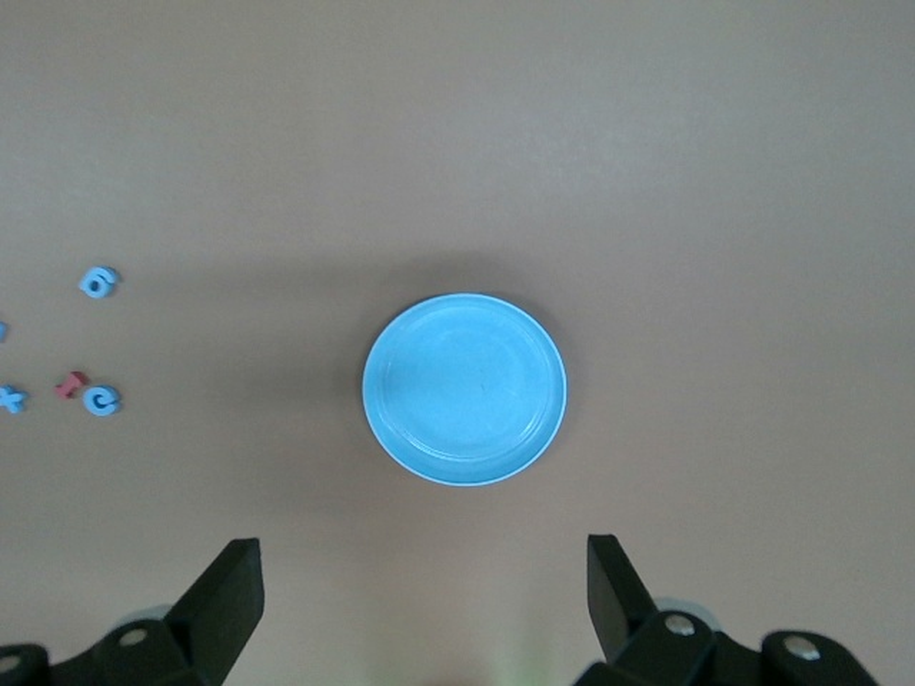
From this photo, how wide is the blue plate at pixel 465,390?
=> 199 millimeters
